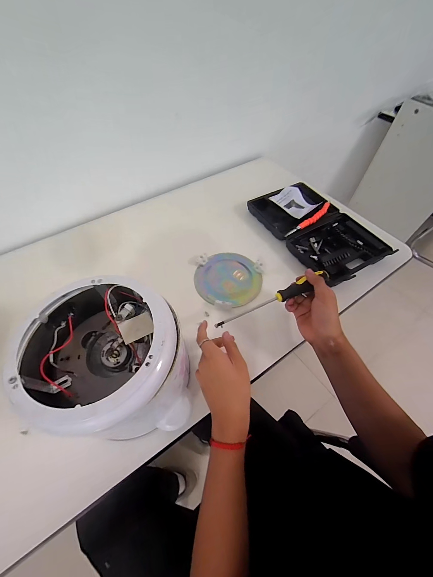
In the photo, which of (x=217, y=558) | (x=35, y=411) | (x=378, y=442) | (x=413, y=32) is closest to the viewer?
(x=35, y=411)

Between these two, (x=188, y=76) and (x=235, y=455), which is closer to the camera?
(x=235, y=455)

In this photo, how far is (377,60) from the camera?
928 millimetres

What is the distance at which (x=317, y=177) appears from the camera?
1392 mm

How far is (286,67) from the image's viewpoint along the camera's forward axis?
3.633ft

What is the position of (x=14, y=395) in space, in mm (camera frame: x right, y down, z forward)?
(-220, 117, 260)

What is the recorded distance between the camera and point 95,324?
38.4cm

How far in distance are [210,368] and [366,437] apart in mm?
287

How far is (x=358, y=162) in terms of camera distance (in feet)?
4.075

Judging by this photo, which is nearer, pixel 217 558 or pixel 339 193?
pixel 217 558

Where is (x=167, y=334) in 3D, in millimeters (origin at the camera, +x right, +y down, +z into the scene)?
(-63, 60, 307)

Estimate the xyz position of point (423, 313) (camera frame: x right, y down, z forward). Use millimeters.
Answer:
(1221, 149, 1399)

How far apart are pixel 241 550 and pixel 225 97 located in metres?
1.632

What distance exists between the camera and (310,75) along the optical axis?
1105 mm

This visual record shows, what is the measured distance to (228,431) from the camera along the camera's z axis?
0.336 meters

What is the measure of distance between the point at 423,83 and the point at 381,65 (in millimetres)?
179

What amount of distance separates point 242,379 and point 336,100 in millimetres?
1365

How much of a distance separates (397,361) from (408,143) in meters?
1.354

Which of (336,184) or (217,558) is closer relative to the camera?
(217,558)

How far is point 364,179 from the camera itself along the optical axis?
4.221ft

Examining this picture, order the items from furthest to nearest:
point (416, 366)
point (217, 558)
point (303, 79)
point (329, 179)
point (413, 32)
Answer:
point (416, 366) → point (329, 179) → point (303, 79) → point (413, 32) → point (217, 558)

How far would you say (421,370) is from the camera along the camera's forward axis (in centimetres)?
154.4

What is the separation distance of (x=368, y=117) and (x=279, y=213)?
33.61 inches
